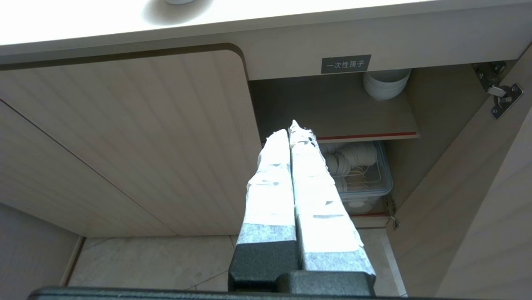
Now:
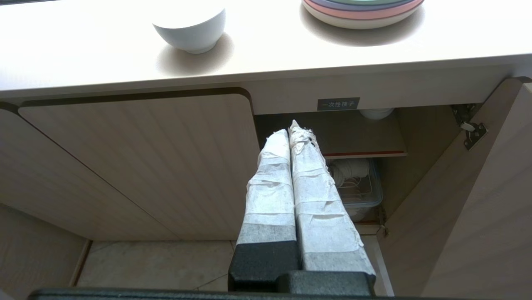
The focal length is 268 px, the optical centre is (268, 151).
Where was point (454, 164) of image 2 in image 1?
[478, 139]
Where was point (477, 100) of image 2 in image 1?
[511, 56]
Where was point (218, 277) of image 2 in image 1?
[217, 274]
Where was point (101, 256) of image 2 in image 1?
[94, 253]
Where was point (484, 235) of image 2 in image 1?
[517, 217]
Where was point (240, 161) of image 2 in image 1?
[235, 139]
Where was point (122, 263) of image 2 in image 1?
[117, 260]
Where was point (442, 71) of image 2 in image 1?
[472, 13]
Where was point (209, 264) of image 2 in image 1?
[207, 261]
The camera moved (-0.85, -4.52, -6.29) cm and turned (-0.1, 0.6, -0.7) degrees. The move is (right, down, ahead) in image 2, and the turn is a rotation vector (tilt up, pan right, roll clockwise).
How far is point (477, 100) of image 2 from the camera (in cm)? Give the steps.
In image 1: (511, 56)
Lens distortion: small
With the camera's turn undone = (511, 56) rotated by (0.1, -0.6, 0.7) degrees = (507, 59)
Parallax in y = 59 − 100 = -41 px
Pixels from centre = 59 − 151 = -92 px
Depth = (focal length × move down − pixels from centre × move ahead) ÷ parallax = (268 × (-4.52) − (-92) × (-6.29)) ÷ (-41) = (-1211.36 − 578.68) ÷ (-41) = -1790.04 ÷ (-41) = 43.7 cm
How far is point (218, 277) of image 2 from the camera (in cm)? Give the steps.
In image 1: (217, 274)
Lens distortion: small
With the camera's turn undone = (217, 274) rotated by (0.1, -0.6, 0.7) degrees = (213, 273)
Parallax in x = 213 − 218 = -5 px, too small to triangulate
Estimated depth ≈ 108.3 cm
